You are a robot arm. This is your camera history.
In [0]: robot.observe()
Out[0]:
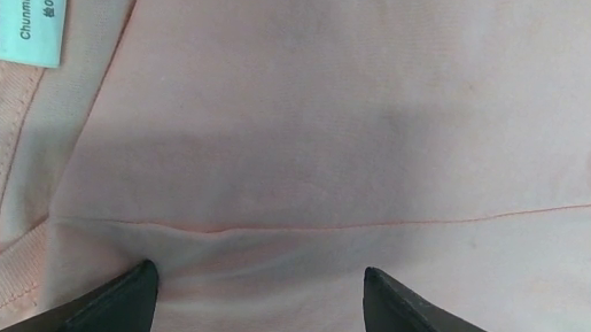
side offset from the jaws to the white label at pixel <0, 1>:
6.2cm left.
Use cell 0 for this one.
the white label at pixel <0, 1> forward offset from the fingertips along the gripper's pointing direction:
2.8cm.
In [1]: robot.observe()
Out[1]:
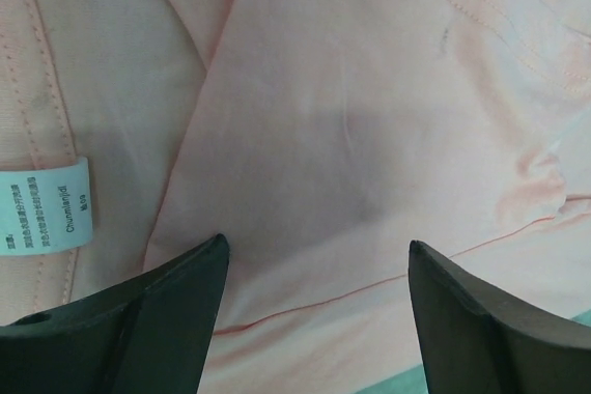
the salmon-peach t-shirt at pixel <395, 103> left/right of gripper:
Right.
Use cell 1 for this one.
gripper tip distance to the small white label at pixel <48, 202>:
8.4cm.
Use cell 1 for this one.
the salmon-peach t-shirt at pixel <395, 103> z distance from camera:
15.5cm.
